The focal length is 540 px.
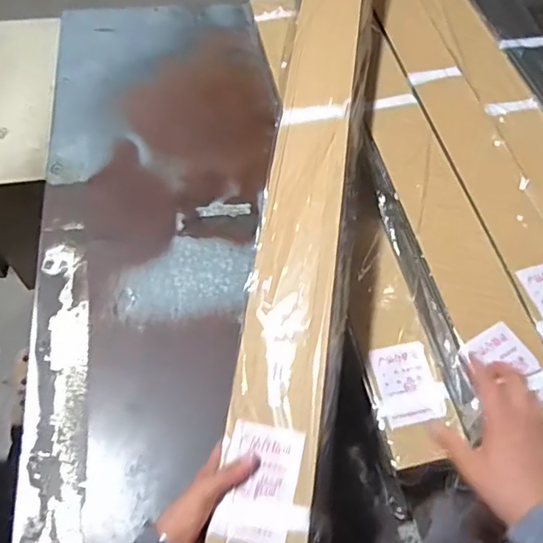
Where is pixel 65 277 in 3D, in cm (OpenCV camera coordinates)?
(-34.0, 0.6, 93.2)

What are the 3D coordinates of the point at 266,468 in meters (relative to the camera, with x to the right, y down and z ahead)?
(-0.004, 0.196, 0.570)

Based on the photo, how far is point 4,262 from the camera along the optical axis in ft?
4.537

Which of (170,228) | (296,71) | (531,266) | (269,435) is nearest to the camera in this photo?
(269,435)

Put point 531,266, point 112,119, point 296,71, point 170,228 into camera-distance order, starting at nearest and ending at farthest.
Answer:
point 531,266, point 296,71, point 170,228, point 112,119

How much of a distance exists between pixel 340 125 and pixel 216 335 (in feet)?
1.264

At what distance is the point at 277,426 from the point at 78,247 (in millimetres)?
546

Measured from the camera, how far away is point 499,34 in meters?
0.960

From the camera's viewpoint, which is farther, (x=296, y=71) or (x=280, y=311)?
(x=296, y=71)

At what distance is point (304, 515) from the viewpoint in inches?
21.56

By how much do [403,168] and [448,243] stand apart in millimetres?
137

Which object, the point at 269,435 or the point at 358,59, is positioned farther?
the point at 358,59

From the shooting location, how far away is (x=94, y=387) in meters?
0.843

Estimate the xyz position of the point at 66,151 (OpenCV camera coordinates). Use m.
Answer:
(-0.397, -0.237, 1.067)

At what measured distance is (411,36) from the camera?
96.6cm

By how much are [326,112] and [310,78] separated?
0.072 m

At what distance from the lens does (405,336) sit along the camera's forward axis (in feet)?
2.522

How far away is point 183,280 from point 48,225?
266 millimetres

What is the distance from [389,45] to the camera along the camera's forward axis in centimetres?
94.7

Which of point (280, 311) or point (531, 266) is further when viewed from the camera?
point (531, 266)

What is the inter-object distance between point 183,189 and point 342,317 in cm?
47.7

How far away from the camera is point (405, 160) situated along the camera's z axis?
80.6 cm

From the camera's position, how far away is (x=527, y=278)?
704 mm
